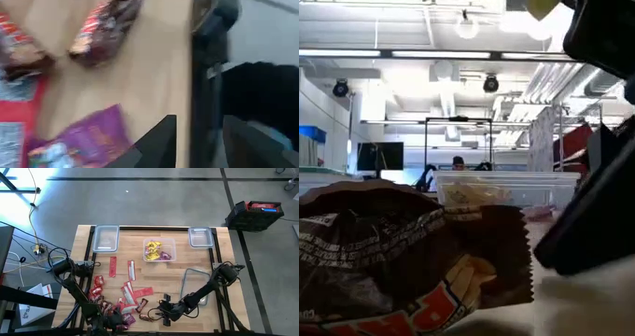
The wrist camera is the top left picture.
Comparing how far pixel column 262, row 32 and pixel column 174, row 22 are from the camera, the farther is pixel column 262, row 32.
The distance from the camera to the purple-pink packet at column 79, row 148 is 15 cm.
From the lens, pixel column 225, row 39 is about 20 cm away.
